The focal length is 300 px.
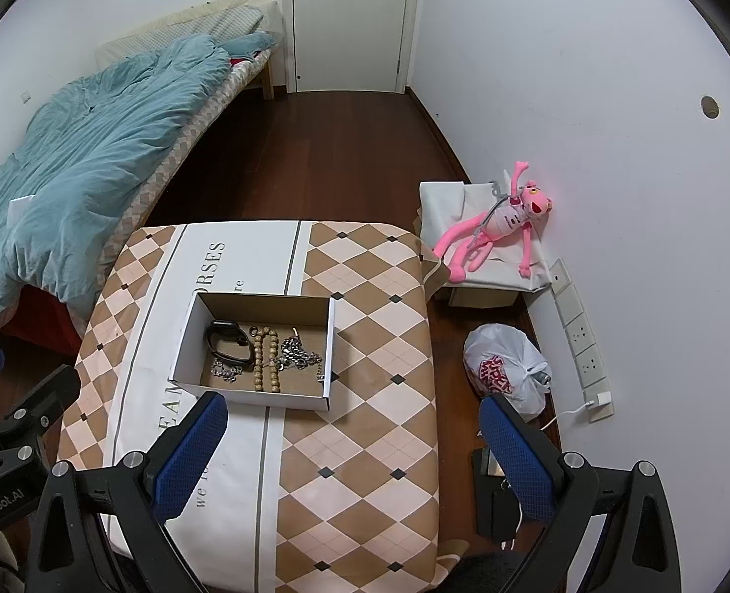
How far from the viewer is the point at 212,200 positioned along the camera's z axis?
3.967ft

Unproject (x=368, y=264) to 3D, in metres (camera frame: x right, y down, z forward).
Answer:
(0.006, -0.050, 0.474)

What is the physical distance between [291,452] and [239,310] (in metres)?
0.193

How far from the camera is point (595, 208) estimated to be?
1.825 ft

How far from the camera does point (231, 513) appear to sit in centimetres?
26.2

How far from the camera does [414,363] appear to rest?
389mm

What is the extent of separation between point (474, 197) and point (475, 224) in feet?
0.481

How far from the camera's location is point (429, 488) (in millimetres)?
301

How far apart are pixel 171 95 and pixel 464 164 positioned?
49.55 inches

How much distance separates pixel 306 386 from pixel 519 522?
752 mm

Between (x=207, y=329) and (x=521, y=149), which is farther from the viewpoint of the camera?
(x=521, y=149)

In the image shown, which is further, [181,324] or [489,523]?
[489,523]

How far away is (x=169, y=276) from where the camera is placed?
434 mm

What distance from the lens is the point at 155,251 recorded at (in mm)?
463

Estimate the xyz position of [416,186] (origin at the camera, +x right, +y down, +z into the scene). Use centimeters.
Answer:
(24.4, -51.8, 135.2)

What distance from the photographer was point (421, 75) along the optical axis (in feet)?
5.578

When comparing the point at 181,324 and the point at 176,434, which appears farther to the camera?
the point at 181,324
